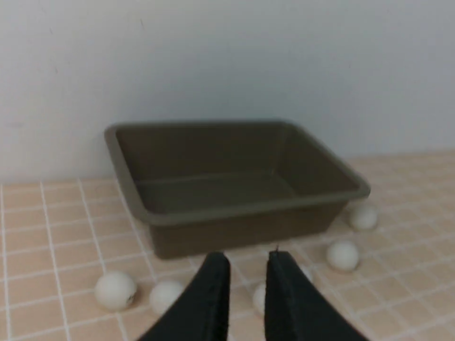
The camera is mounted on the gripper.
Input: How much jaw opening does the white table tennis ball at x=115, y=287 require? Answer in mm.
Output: 39
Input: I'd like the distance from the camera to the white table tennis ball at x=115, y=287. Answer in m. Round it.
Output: 0.41
